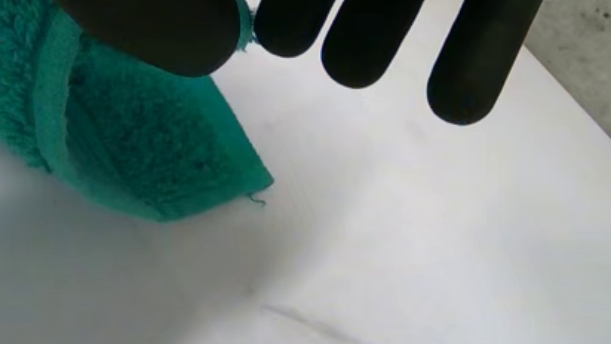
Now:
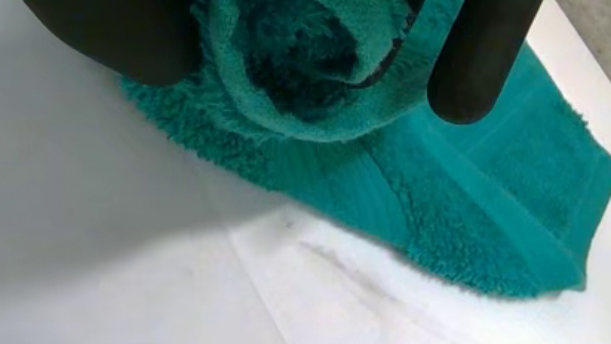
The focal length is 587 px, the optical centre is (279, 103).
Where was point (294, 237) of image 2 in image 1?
[257, 303]
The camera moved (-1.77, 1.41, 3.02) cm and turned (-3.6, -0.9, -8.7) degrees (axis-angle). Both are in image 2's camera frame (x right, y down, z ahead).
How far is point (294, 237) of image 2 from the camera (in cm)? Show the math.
Match in image 1: (257, 303)
Lens distortion: small
Without the rotation = (257, 303) rotated by (3.6, 0.9, 8.7) degrees = (240, 258)
Disparity in x = 240 - 294 = -54 px
Pixels from centre = 240 - 279 = -39 px
Depth = (focal length * move right - pixels from centre * move ahead) / disparity = (587 * (-1.77) - (-39) * 3.02) / (-54) = (-1038.99 - (-117.78)) / (-54) = -921.21 / (-54) = 17.1 cm
